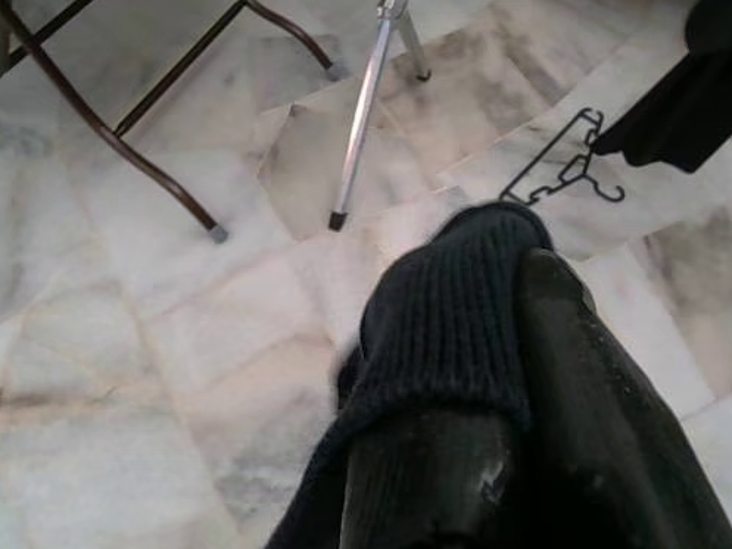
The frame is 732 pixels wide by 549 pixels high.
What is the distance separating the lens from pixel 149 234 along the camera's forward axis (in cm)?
100.8

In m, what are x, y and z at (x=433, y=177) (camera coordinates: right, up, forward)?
(0.128, 0.182, 1.109)

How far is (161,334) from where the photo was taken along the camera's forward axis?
919 mm

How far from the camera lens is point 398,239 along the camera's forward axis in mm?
1030

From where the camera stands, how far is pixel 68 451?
830mm

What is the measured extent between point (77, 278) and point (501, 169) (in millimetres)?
769

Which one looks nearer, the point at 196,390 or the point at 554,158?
the point at 196,390

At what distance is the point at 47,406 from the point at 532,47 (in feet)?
3.903

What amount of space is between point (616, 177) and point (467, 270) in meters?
1.181

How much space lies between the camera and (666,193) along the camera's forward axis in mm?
1123

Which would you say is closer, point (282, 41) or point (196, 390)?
point (196, 390)

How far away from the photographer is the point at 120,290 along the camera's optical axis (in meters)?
0.953

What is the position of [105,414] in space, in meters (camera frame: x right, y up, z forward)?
(-0.372, -0.200, 0.857)

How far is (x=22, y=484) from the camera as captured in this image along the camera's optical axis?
805 millimetres

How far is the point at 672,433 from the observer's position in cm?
6.3

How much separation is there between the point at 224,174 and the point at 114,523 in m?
0.593

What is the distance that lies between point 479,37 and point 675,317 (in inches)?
29.77

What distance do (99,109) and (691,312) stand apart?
3.706 feet

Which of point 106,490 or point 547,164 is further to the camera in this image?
point 547,164

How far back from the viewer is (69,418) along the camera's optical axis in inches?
33.52

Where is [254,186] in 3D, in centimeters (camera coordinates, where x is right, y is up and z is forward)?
(-19.9, 15.8, 107.1)
